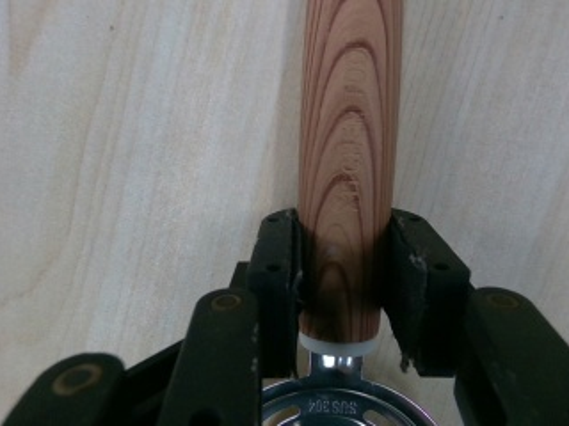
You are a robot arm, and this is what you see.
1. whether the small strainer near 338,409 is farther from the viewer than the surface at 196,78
nope
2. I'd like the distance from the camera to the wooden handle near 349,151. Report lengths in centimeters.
about 7.6 cm
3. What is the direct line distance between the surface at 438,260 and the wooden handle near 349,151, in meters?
about 0.027 m
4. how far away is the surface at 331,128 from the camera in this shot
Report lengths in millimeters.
about 76 mm
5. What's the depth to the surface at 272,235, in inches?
about 3.2 in
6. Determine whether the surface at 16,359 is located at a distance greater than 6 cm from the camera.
yep
